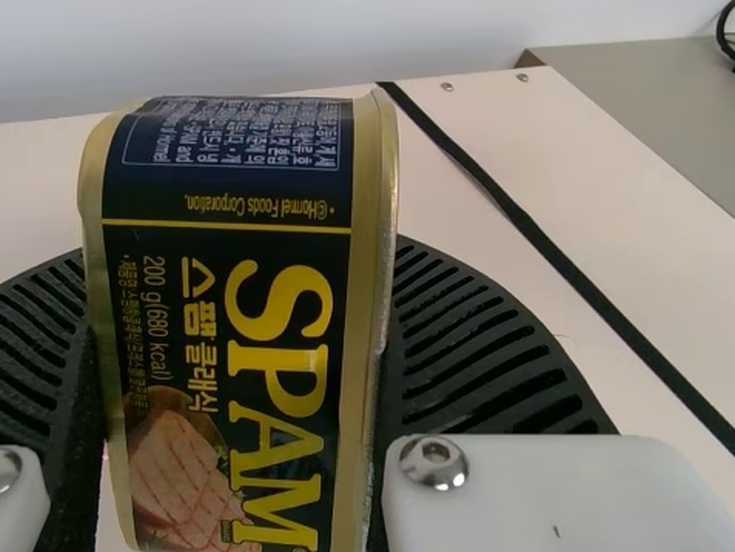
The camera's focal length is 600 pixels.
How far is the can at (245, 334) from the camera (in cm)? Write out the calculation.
True span ≈ 4.7 cm
Endpoints: (96, 334), (385, 334)
Span in the image = 385 - 96 = 289 px
Distance = focal length · true span / span in the image = 600 · 4.7 / 289 = 9.8 cm
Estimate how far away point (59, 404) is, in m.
0.084
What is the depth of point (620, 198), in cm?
57.6
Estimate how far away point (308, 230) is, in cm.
8.9
